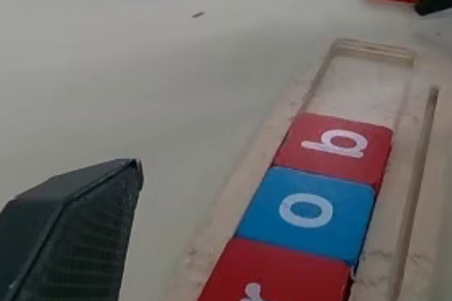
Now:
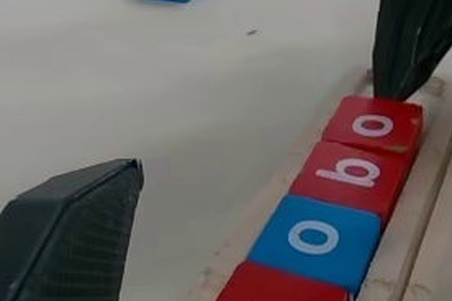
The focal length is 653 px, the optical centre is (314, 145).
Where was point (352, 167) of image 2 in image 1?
[339, 138]
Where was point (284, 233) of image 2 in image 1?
[273, 206]
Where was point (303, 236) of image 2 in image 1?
[295, 209]
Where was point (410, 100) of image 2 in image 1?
moved
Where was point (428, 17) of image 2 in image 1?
moved
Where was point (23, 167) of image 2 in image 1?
out of view
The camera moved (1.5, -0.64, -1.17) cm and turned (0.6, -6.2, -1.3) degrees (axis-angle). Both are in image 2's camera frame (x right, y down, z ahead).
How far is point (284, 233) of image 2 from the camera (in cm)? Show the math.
Match in image 1: (273, 206)
Lens distortion: small
Corrected for the turn = (273, 206) rotated by (-0.6, 6.2, 1.3) degrees = (342, 213)
Disparity in x = 342 - 284 = 58 px
Pixels from centre = 342 - 314 = 28 px
Depth = (focal length * move right - pixels from centre * move ahead) / disparity = (653 * 1.5 - 28 * (-1.17)) / 58 = (979.5 - (-32.76)) / 58 = 1012.26 / 58 = 17.5 cm
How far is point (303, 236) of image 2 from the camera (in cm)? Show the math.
Match in image 1: (295, 209)
Lens distortion: small
Corrected for the turn = (295, 209) rotated by (-0.6, 6.2, 1.3) degrees = (364, 216)
Disparity in x = 364 - 303 = 61 px
Pixels from centre = 364 - 314 = 50 px
Depth = (focal length * move right - pixels from centre * move ahead) / disparity = (653 * 1.5 - 50 * (-1.17)) / 61 = (979.5 - (-58.5)) / 61 = 1038 / 61 = 17.0 cm
